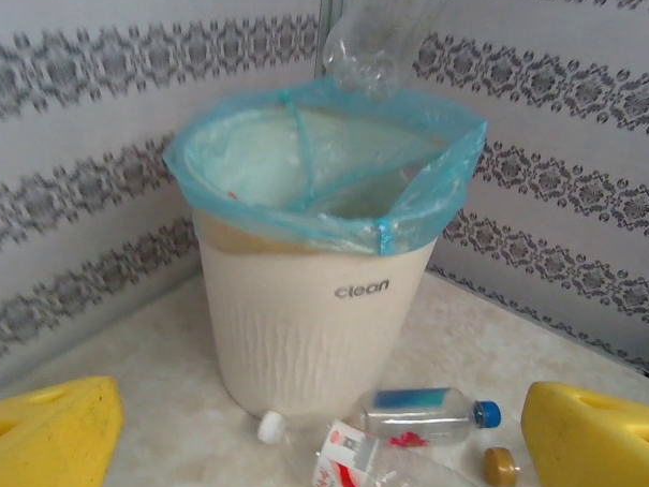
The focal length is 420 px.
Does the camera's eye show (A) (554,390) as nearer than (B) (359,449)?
Yes

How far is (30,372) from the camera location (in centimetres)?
51.5

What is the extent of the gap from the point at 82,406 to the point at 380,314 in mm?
330

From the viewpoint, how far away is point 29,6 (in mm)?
386

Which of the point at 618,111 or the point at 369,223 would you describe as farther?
the point at 618,111

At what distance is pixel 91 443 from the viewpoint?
82mm

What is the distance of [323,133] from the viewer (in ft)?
1.656

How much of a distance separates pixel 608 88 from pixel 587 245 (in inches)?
9.07

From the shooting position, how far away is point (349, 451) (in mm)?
411

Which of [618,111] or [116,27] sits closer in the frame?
[116,27]

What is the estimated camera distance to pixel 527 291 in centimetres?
74.3

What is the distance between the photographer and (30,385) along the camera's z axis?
50.1 cm

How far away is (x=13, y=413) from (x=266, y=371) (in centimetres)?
37.5

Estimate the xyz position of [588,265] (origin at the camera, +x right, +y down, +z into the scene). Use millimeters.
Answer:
(416, 35, 664)

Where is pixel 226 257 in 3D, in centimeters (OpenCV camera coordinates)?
(-8.2, 1.2, 35.2)

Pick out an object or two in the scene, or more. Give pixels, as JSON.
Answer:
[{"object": "red-capped bottle", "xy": [360, 34]}]

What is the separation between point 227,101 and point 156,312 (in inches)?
13.07

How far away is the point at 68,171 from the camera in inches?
18.62
